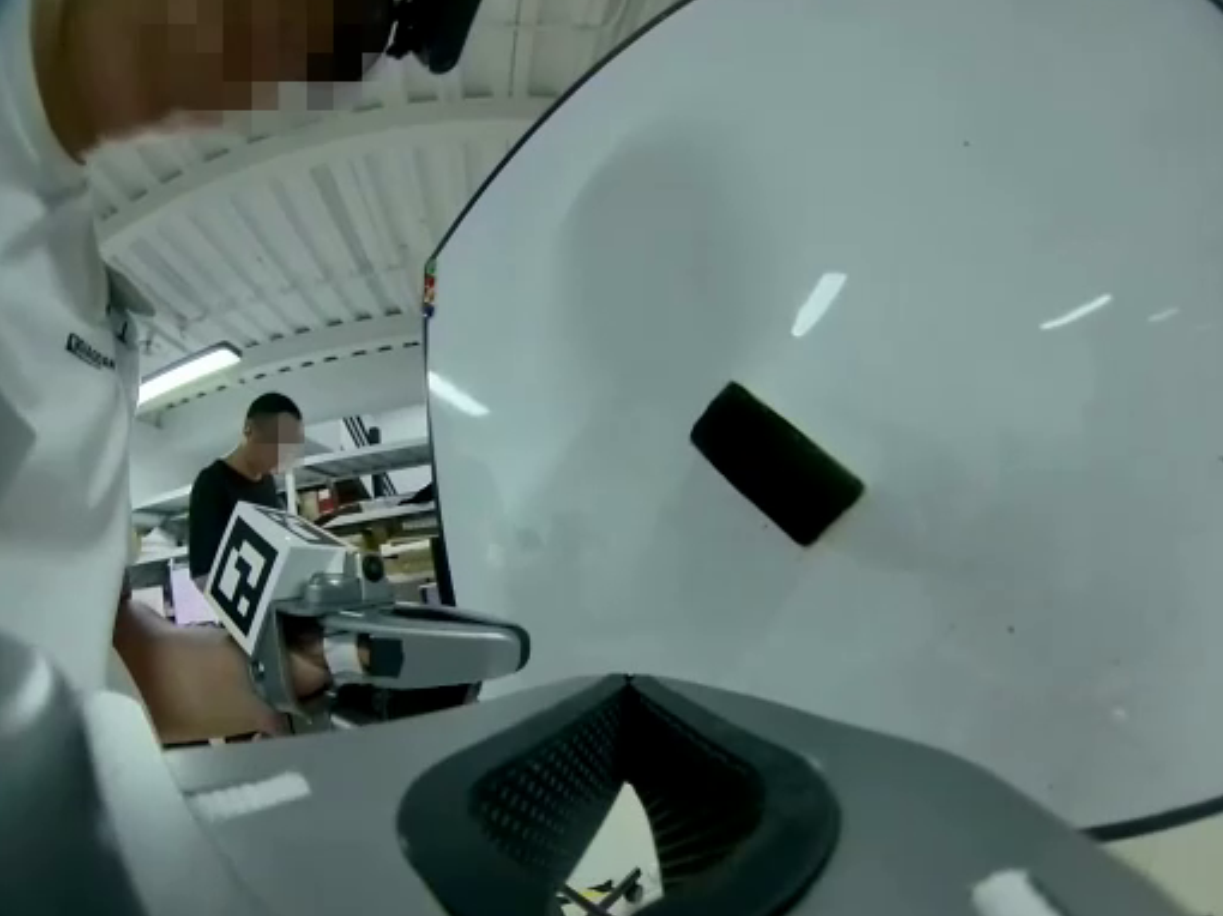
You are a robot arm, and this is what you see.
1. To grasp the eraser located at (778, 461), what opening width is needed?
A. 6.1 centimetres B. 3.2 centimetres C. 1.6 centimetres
A. 6.1 centimetres
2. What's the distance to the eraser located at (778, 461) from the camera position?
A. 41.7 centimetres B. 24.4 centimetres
B. 24.4 centimetres
